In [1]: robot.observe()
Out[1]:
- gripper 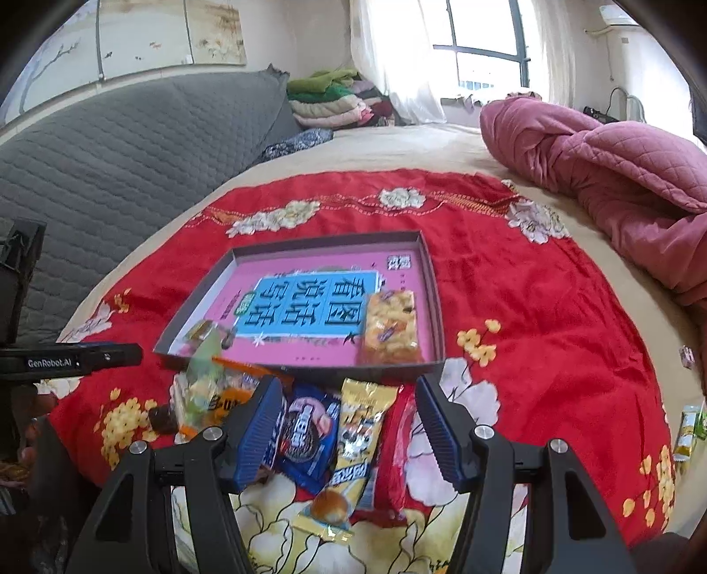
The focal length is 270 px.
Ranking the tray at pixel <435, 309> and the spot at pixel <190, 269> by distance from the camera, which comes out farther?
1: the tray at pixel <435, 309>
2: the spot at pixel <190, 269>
2
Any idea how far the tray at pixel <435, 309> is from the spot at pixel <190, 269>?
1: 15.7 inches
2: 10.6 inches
1
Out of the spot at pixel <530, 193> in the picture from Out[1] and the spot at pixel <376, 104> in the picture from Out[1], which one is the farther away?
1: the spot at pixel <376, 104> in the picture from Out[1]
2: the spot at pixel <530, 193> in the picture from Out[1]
1
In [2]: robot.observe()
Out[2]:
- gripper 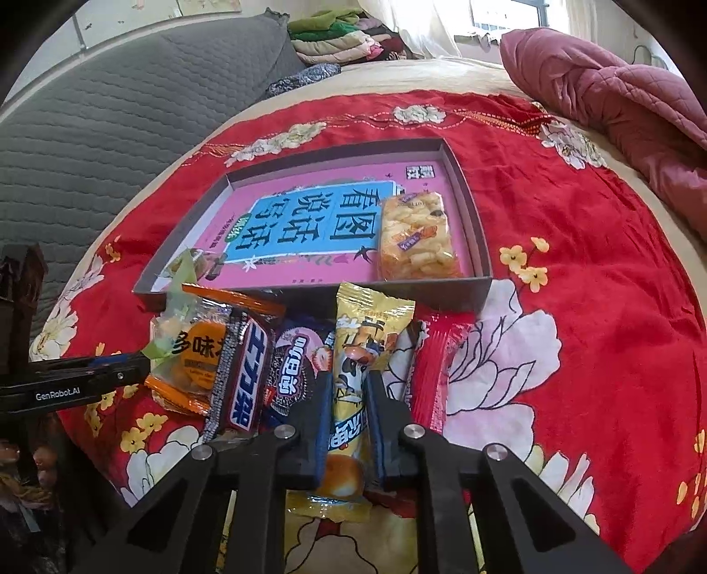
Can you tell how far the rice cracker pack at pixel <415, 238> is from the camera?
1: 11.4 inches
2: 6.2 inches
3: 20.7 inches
2
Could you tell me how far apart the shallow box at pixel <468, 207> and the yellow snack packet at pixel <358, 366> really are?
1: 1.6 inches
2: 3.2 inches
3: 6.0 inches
3
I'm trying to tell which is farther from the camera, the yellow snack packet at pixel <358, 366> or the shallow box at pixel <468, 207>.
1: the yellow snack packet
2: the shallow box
2
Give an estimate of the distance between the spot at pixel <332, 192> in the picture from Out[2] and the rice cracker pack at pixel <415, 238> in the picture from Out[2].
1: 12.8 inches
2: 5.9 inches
2
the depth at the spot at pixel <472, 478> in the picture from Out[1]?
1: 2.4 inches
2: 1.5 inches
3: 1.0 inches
1
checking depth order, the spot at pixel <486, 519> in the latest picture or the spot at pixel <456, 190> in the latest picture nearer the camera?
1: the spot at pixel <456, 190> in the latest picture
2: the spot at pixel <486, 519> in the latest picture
2
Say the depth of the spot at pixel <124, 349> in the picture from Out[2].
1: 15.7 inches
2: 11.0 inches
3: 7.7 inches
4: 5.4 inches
3
